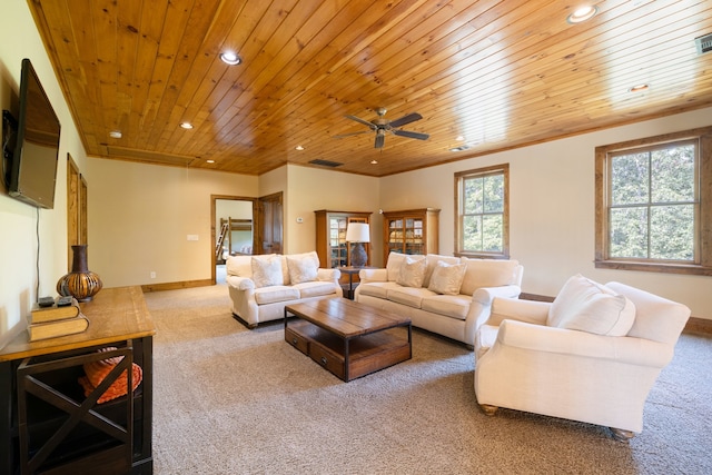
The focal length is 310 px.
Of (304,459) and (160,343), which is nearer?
(304,459)

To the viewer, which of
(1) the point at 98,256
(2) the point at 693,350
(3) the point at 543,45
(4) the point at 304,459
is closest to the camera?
(4) the point at 304,459

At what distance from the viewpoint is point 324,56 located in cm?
248

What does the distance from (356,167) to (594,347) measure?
5.64 metres

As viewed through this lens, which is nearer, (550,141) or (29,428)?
(29,428)

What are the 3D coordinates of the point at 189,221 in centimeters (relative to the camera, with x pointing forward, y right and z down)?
(657, -357, -33)

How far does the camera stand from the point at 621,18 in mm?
2084

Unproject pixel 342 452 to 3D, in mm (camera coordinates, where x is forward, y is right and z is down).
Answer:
(1713, -78, 1202)

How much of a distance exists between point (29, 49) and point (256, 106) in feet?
5.96

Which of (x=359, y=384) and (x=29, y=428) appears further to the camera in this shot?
(x=359, y=384)

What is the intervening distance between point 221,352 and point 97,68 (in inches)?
111

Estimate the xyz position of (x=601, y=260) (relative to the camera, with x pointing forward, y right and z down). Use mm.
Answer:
(4281, 3434, 327)

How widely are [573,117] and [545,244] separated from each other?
73.9 inches

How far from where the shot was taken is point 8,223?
154cm

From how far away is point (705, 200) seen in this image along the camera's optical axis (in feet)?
11.6

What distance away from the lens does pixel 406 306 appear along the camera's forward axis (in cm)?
378

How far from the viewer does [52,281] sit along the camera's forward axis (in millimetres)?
2648

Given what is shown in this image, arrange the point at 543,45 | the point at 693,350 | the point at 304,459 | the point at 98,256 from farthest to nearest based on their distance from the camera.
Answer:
the point at 98,256
the point at 693,350
the point at 543,45
the point at 304,459

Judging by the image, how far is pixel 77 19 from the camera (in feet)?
6.77

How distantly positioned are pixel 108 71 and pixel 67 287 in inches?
76.9

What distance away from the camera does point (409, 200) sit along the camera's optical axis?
6.90m

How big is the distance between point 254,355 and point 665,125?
550 centimetres

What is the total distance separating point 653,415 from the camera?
2064 mm
